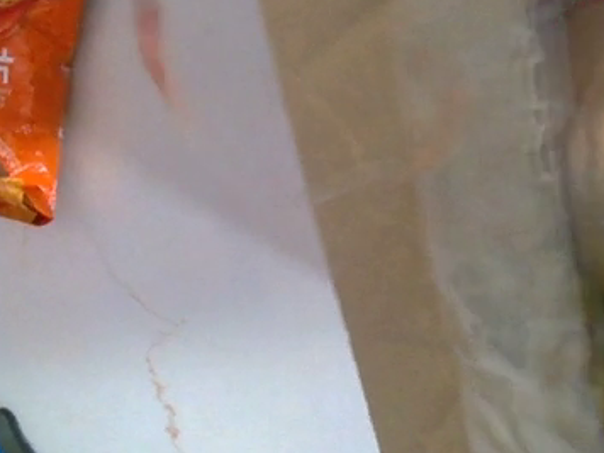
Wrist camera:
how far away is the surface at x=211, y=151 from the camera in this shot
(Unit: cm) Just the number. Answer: 33.2
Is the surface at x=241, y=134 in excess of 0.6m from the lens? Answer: no
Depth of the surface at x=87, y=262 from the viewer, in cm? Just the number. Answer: 35.9
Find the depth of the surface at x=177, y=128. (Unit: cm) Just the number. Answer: 33.9
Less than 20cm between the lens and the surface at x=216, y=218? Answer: no
